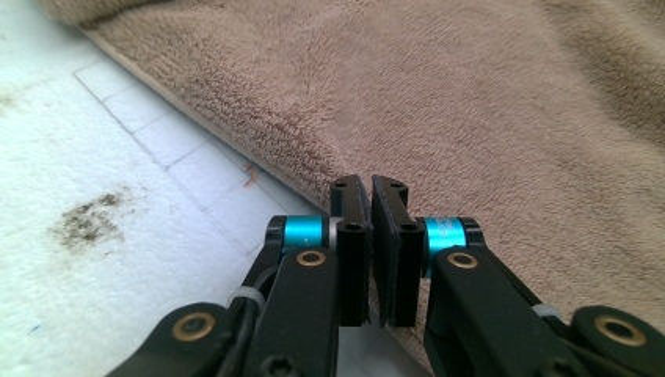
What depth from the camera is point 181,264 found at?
110 millimetres

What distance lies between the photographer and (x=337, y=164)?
0.115 metres

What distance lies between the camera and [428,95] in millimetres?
161

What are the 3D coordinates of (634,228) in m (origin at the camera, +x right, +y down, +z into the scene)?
(0.116, 0.015, 0.130)

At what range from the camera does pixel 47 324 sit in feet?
0.319

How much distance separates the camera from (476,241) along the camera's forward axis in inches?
3.08

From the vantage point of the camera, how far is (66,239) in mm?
110

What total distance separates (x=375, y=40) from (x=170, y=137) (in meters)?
0.112

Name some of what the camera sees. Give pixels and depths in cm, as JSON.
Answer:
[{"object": "towel", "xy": [471, 101], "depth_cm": 16.1}]

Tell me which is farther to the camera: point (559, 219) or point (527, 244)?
point (559, 219)

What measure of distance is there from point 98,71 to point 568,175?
0.209m

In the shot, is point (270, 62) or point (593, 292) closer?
point (593, 292)

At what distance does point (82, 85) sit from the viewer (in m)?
0.146

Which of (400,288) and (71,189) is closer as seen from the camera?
(400,288)

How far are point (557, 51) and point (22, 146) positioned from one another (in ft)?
0.854

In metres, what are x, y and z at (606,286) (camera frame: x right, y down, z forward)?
(0.081, 0.029, 0.100)

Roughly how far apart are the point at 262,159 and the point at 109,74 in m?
0.092

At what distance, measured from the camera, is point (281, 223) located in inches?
3.24
